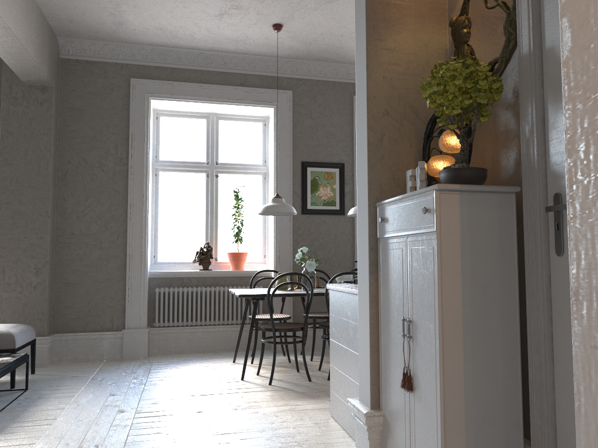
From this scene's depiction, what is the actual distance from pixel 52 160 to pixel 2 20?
65.7 inches

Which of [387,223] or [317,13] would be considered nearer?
[387,223]

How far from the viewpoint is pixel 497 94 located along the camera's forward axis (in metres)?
2.08

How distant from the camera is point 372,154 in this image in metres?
2.58

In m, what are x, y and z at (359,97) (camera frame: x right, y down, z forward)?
(0.20, -0.66, 2.71)

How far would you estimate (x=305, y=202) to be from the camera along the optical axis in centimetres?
594

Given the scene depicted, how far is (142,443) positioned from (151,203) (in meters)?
3.47

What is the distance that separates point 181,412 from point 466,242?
242 cm

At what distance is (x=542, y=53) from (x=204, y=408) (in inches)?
117

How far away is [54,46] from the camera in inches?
204

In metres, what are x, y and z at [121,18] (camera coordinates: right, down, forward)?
(-1.89, -1.94, 4.89)

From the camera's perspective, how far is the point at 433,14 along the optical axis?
2.72 m

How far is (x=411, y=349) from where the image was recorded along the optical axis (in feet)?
7.07

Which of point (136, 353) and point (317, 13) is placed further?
point (136, 353)

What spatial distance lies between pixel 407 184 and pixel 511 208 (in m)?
0.56

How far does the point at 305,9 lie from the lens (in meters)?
4.73

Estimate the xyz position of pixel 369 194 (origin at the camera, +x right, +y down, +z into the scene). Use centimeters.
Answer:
(24, -15, 256)

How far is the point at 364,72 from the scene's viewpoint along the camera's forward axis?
2.64 m

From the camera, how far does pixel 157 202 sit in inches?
234

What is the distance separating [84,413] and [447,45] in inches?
127

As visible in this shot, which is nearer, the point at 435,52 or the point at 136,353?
the point at 435,52

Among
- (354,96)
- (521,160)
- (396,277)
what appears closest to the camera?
(521,160)

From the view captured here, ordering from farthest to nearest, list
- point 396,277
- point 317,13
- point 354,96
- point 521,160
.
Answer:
point 354,96 → point 317,13 → point 396,277 → point 521,160
